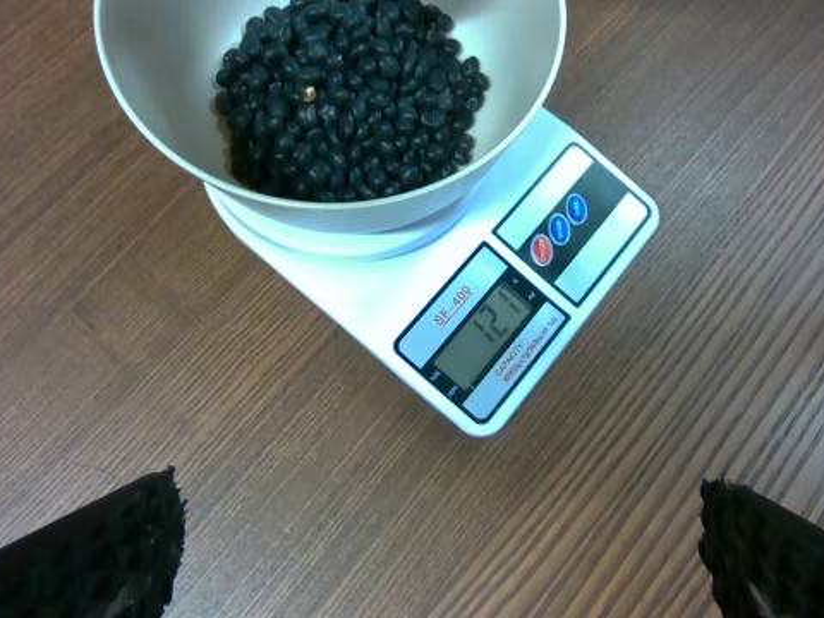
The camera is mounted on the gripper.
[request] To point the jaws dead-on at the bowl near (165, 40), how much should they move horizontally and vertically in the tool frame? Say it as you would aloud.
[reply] Left: twelve centimetres and up: seven centimetres.
